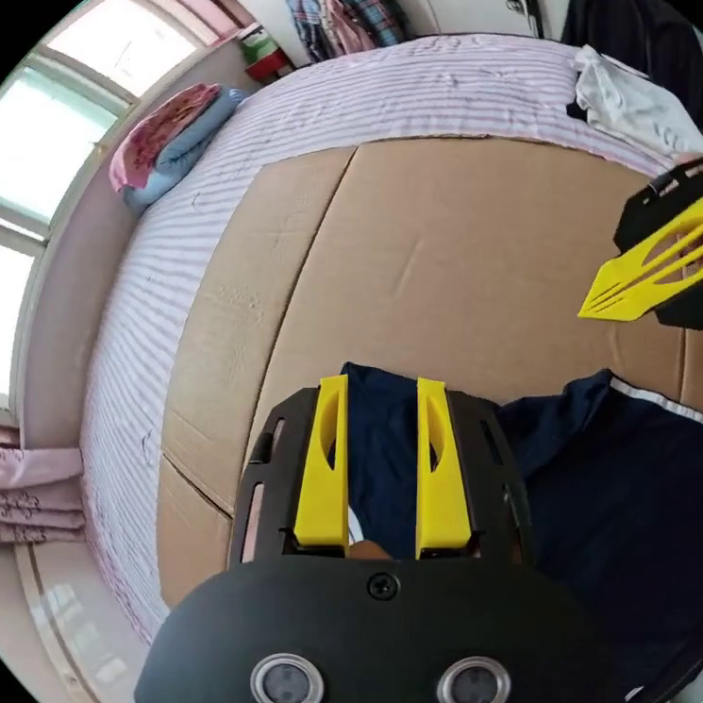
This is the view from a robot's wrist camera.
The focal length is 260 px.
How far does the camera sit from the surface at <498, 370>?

0.269 m

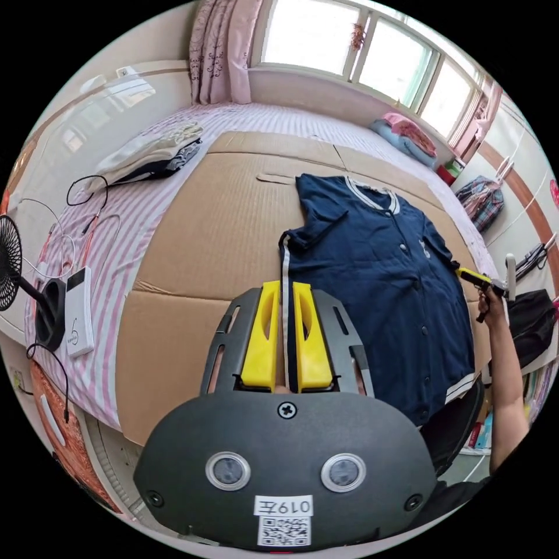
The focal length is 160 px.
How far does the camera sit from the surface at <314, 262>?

0.320 m

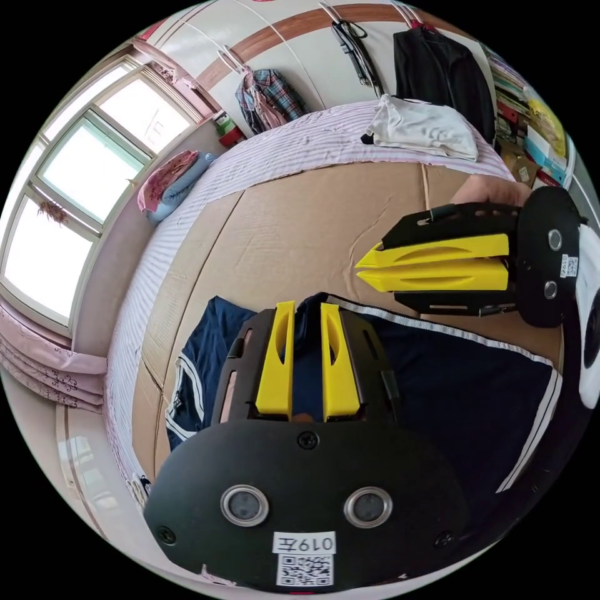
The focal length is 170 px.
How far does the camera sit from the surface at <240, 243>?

0.444 m

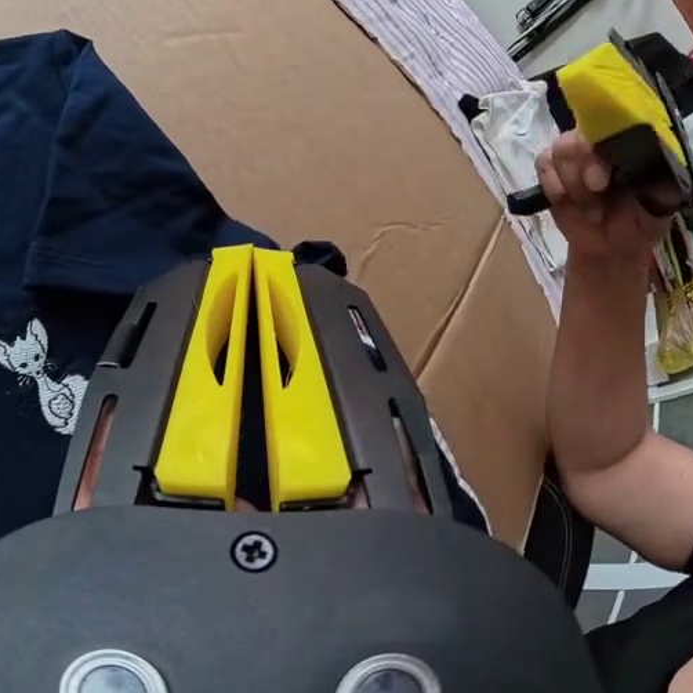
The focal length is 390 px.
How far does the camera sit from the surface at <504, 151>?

0.625 m

